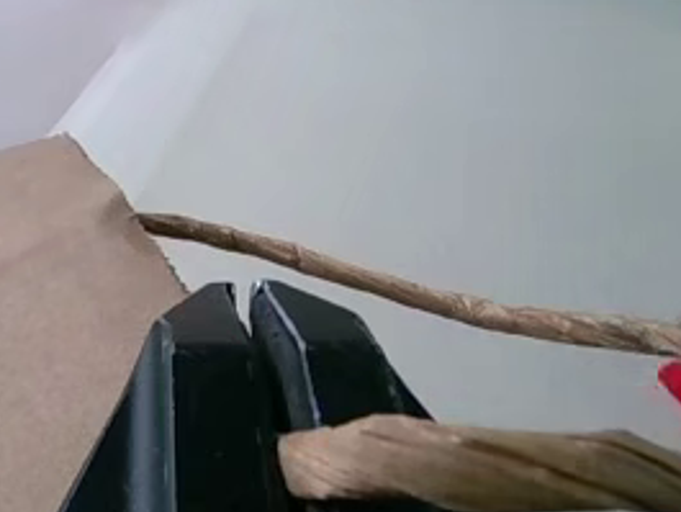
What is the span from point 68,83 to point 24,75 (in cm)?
2.5

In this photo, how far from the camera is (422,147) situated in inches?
18.37

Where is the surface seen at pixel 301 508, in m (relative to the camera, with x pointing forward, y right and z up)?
(0.064, -0.003, -0.016)

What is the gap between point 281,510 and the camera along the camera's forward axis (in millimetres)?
61

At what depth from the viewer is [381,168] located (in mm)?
446

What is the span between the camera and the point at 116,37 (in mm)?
551

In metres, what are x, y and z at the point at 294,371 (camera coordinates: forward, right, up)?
(0.074, -0.004, -0.008)

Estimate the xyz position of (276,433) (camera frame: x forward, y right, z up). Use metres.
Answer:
(0.068, -0.004, -0.012)

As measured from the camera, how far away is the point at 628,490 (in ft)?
0.218

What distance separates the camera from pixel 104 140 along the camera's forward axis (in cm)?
44.3

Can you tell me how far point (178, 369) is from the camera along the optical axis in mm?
71

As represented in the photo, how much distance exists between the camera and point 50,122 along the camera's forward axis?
1.486 ft

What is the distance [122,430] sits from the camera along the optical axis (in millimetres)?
70

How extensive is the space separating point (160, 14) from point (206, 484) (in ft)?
1.833
